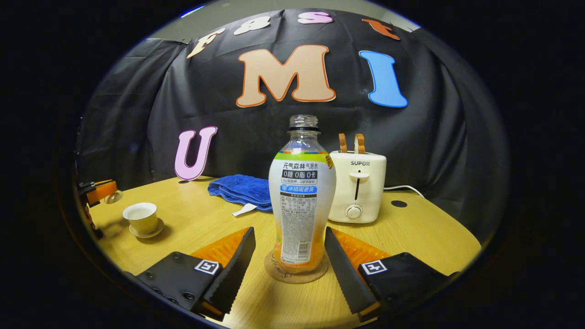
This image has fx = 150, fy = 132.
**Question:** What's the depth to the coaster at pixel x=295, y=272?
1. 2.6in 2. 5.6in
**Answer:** 2

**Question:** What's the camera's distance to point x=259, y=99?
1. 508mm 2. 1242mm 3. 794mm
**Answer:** 1

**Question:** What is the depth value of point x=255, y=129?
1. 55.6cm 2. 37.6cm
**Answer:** 1

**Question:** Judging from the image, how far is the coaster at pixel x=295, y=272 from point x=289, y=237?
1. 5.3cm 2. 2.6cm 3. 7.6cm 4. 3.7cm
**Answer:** 3

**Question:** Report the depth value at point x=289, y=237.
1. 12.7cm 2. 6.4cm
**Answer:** 1

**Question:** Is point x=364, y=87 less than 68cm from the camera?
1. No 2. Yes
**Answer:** 2

